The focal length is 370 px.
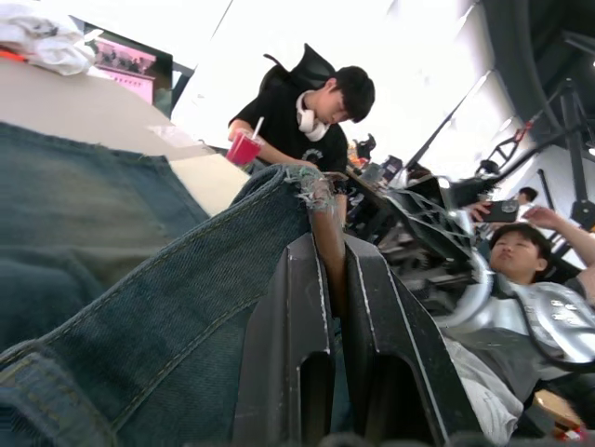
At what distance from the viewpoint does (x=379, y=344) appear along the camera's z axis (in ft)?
0.200

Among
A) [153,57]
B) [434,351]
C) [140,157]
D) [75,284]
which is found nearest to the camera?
[434,351]

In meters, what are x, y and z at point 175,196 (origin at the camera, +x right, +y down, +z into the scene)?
(-0.137, -0.029, 0.406)

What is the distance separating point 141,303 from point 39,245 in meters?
0.148

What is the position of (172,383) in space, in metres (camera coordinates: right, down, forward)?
(-0.041, 0.051, 0.117)

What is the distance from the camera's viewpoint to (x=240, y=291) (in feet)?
0.372

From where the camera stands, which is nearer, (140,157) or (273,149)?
(140,157)

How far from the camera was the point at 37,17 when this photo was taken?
47.1 centimetres

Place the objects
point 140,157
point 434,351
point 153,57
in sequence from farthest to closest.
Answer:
point 153,57
point 140,157
point 434,351

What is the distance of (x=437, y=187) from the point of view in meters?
0.271

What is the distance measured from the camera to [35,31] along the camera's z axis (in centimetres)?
46.5

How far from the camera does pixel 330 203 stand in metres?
0.087

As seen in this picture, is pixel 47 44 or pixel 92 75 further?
pixel 92 75

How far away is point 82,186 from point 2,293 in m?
0.173

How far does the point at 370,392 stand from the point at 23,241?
0.745 ft

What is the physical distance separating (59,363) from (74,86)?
53.3 cm

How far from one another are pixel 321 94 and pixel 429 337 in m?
1.373

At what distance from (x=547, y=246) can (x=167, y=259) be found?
3.581 feet

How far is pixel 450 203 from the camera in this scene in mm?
272

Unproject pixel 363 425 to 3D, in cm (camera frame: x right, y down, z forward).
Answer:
(1.2, 3.7, 6.6)

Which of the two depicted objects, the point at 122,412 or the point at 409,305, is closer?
the point at 409,305

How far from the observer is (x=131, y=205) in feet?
1.111

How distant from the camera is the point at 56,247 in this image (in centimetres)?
22.1
